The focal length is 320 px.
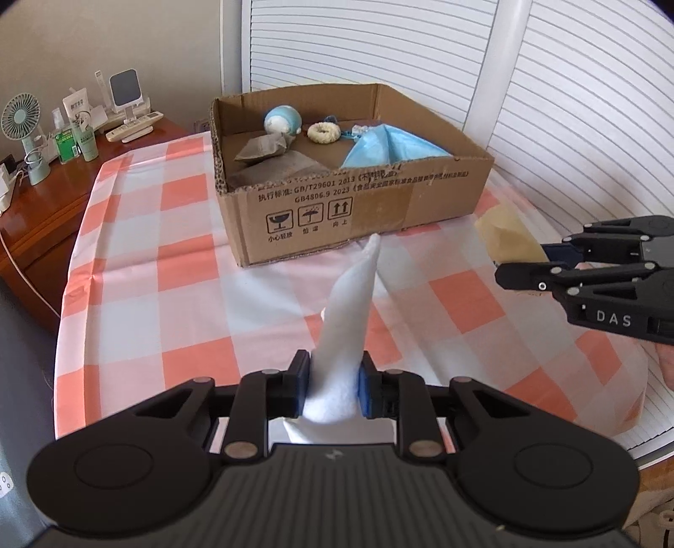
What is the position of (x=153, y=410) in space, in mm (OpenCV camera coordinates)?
(-50, 35, 71)

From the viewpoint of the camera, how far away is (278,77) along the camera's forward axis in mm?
736

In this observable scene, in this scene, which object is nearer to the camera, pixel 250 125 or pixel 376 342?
pixel 376 342

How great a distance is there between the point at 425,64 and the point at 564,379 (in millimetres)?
547

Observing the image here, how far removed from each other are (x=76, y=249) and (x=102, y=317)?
0.118 m

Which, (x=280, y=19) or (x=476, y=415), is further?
(x=280, y=19)

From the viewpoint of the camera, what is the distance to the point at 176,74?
68.9 centimetres

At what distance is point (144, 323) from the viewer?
21.0 centimetres

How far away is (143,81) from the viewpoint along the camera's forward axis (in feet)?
2.056

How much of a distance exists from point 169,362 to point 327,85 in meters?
0.392

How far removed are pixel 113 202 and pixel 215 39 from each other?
756mm

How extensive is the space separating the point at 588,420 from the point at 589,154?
37.3 cm

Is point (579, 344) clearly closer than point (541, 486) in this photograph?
No

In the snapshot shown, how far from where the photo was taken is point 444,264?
27.5cm

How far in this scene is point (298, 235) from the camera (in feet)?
0.799

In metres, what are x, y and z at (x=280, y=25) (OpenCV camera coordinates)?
(-0.141, -0.670, 0.615)

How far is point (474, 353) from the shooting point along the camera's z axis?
218 mm

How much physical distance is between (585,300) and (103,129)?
87.7cm

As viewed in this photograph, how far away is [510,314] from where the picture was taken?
0.244 m

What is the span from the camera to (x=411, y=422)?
70mm

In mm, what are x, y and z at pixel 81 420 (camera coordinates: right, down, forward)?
(-178, 97, 151)

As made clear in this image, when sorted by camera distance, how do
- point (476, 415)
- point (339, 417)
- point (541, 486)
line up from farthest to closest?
point (339, 417) > point (476, 415) > point (541, 486)

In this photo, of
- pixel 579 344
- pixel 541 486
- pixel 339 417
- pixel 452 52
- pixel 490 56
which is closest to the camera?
pixel 541 486
